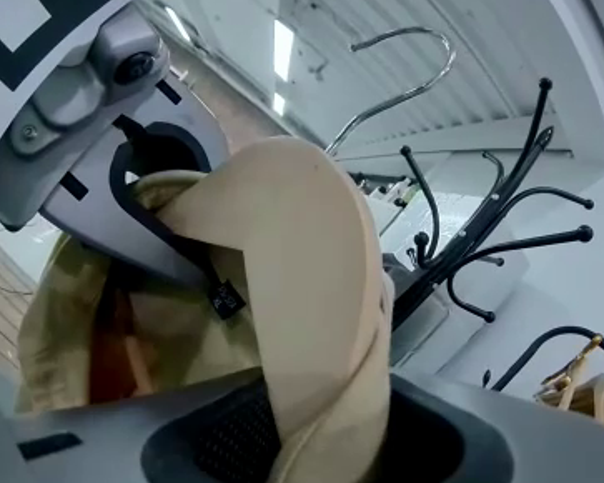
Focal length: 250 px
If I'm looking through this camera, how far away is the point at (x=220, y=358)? 125 millimeters
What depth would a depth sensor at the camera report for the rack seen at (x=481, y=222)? 371 millimeters
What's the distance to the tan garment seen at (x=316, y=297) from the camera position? 81 millimeters
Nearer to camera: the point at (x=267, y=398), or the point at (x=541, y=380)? The point at (x=267, y=398)
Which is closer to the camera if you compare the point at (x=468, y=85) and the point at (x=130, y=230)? The point at (x=130, y=230)
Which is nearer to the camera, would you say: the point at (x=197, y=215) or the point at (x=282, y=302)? The point at (x=282, y=302)
